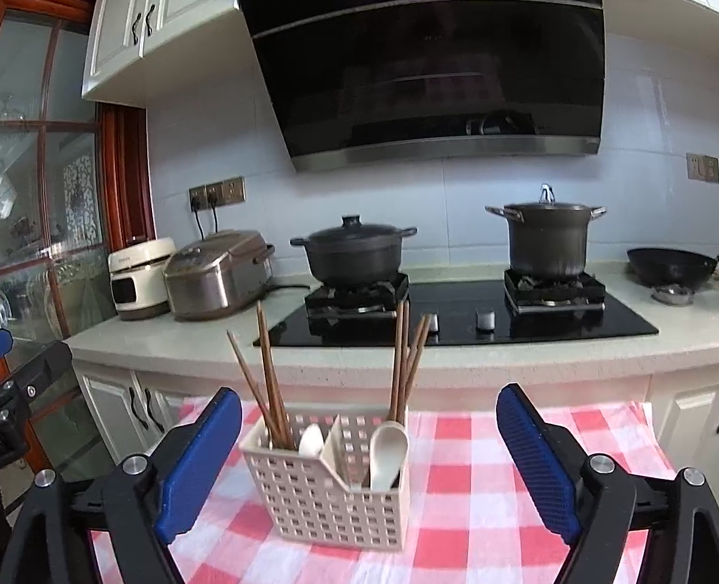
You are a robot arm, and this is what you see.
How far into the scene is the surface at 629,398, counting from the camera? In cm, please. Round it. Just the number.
47

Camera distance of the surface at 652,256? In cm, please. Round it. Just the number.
78

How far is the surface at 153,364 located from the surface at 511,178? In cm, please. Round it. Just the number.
108

